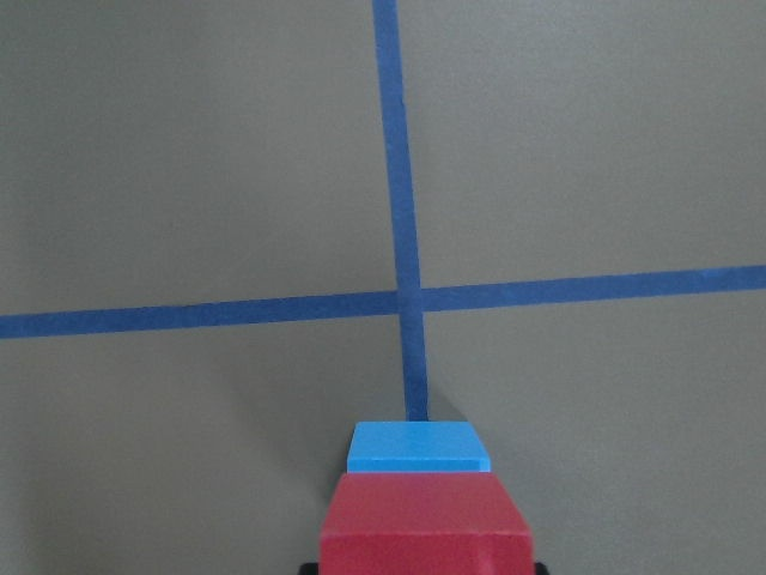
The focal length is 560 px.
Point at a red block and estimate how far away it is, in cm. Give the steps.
Location: (391, 524)
Edges: (324, 523), (526, 523)
Size in pixels = 526 - 324 = 202 px
Real size ≈ 5.1 cm
Distance from the camera = focal length * real size / size in pixels = 560 * 5.1 / 202 = 14.1 cm
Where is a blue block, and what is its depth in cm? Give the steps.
Location: (384, 446)
Edges: (351, 446), (482, 446)
Size in pixels = 482 - 351 = 131 px
Real size ≈ 4.7 cm
Distance from the camera = focal length * real size / size in pixels = 560 * 4.7 / 131 = 20.1 cm
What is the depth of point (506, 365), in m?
0.234
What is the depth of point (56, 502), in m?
0.237
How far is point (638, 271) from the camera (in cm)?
23.2
